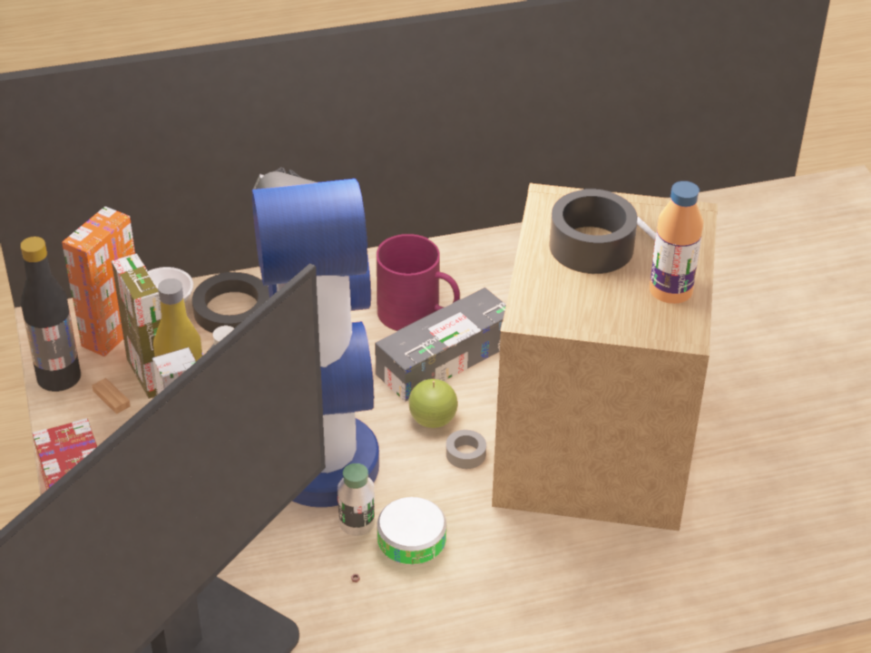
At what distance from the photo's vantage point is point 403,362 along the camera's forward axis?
2.150m

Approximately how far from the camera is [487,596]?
1.939 meters

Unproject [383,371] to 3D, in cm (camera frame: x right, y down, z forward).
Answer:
(-7.0, 6.1, 219.4)

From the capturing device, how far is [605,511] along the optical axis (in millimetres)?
2016

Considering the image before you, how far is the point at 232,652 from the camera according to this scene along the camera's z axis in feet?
6.107

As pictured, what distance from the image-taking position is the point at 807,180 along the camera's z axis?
2558 mm

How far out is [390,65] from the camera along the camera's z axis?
247.7 cm

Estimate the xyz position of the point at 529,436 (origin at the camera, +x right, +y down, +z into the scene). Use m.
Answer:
(0.113, 0.132, 1.950)

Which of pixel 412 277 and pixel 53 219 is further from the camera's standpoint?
pixel 53 219

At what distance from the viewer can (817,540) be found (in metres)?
2.009

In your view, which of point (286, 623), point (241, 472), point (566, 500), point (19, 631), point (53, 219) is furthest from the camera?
point (53, 219)

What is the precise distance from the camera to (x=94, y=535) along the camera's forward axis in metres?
1.578

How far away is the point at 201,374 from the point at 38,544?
0.238 m

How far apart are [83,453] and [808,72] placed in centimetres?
139.9

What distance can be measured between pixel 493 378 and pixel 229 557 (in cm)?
53.1

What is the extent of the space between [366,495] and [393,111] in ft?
2.568

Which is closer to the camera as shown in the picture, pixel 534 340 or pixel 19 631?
pixel 19 631
